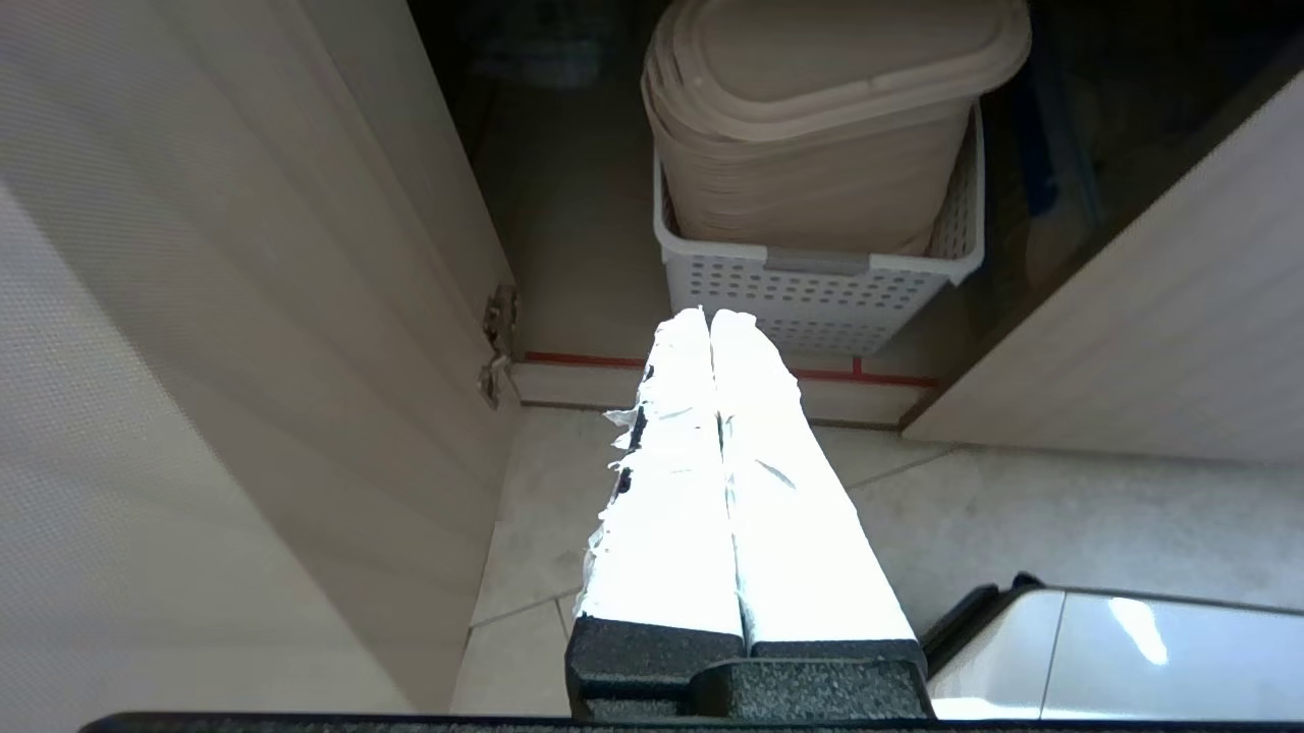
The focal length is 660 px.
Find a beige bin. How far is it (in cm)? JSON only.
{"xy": [812, 93], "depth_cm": 41.2}
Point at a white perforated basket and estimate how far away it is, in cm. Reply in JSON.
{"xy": [830, 301], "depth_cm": 58.1}
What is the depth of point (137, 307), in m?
0.221
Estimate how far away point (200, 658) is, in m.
0.275
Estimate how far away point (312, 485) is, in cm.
33.8
